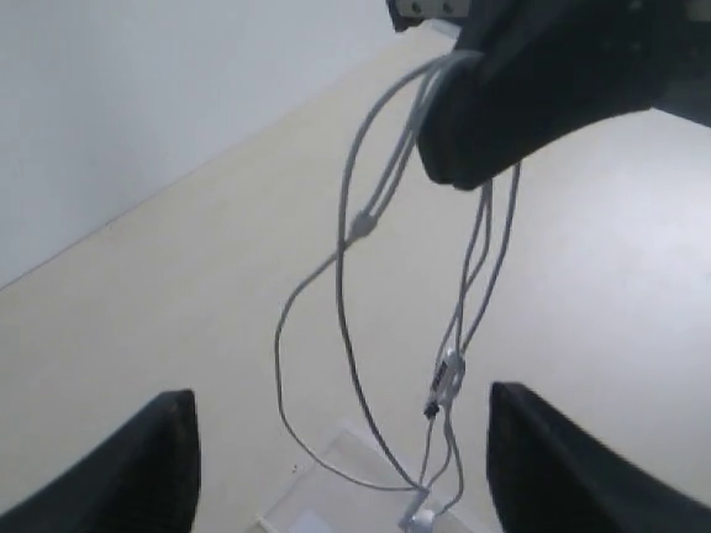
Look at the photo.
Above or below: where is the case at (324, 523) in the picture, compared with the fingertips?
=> below
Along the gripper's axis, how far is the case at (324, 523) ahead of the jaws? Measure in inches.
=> 11.0in
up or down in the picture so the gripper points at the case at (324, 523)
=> down
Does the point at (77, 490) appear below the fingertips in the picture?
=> yes
